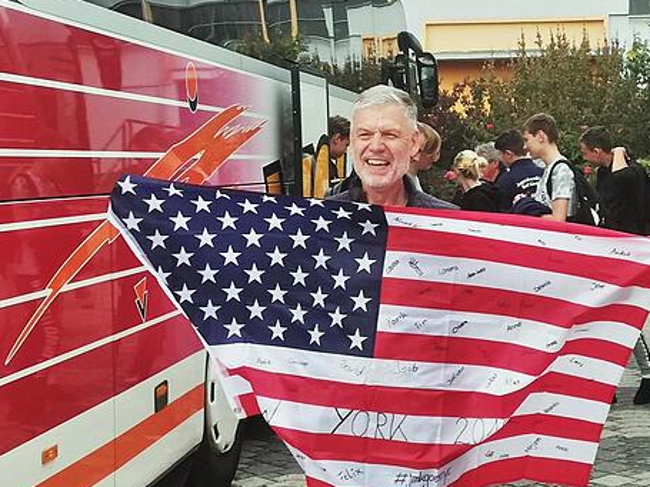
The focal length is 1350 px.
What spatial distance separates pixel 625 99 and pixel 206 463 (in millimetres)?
24060

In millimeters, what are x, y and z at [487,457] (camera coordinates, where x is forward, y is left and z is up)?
(4039, -487, -641)

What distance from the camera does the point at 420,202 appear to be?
4220 mm

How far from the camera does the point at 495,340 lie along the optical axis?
13.1ft

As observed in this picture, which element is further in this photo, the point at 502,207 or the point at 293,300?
the point at 502,207

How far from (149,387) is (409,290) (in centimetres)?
216

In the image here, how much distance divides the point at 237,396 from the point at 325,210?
24.0 inches

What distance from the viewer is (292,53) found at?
8.42 metres

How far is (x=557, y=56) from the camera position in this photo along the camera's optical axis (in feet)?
104

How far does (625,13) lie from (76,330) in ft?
122

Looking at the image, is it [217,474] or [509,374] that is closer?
[509,374]

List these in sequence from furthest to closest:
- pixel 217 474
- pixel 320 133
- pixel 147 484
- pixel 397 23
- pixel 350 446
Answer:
1. pixel 397 23
2. pixel 320 133
3. pixel 217 474
4. pixel 147 484
5. pixel 350 446

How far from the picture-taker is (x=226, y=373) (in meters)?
4.04

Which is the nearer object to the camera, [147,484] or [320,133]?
[147,484]

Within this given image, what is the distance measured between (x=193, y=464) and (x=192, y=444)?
529 mm

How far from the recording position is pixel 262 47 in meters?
7.70

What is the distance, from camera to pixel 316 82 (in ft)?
30.3

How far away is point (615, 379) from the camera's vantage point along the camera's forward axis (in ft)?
13.3

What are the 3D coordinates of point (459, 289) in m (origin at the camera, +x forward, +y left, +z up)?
(3.98, -0.40, -0.13)

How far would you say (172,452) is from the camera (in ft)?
20.5

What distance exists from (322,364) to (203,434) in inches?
124

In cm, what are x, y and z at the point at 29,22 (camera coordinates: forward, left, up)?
(452, 98, 73)

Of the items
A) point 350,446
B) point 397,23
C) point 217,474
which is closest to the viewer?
point 350,446
